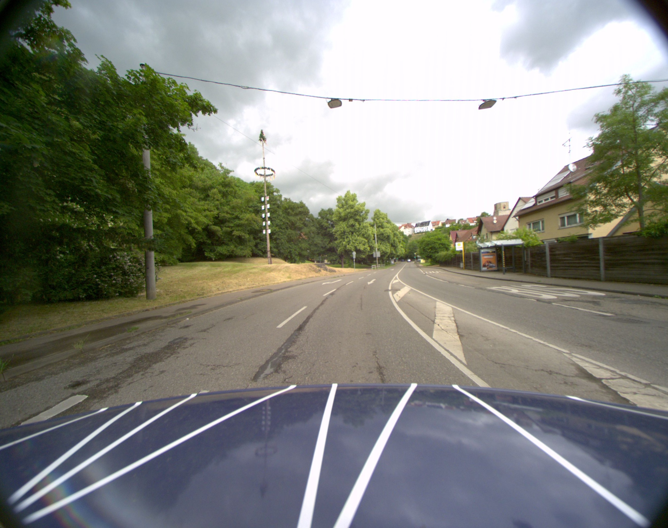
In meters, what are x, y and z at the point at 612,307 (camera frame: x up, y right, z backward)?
(-1.26, 8.56, -7.25)

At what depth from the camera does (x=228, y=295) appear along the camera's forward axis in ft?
42.1

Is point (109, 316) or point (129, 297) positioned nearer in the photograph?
point (109, 316)

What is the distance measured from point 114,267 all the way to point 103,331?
490cm

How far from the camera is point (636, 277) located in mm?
9662

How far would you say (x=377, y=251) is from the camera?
5293 centimetres

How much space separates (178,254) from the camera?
23956 millimetres

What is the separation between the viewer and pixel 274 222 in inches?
1856

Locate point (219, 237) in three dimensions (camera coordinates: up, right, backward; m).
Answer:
(4.55, -17.83, -36.10)

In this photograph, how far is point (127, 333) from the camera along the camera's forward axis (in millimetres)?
6007

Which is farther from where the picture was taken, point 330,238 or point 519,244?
point 330,238

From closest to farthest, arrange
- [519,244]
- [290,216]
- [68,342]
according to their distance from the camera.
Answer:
[68,342], [519,244], [290,216]

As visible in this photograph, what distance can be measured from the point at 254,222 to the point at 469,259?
3158 centimetres

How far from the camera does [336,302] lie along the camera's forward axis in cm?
1031

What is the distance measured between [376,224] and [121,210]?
188ft

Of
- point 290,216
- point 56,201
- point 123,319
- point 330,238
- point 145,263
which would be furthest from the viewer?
point 330,238

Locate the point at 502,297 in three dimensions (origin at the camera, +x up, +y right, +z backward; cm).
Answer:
(-133, 731, -1024)

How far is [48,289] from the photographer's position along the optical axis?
626 centimetres

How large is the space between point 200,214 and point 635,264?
99.1ft

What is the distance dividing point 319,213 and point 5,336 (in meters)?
60.6

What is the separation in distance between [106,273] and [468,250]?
3286 centimetres

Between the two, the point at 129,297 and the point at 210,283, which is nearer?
the point at 129,297

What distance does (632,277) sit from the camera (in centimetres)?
984
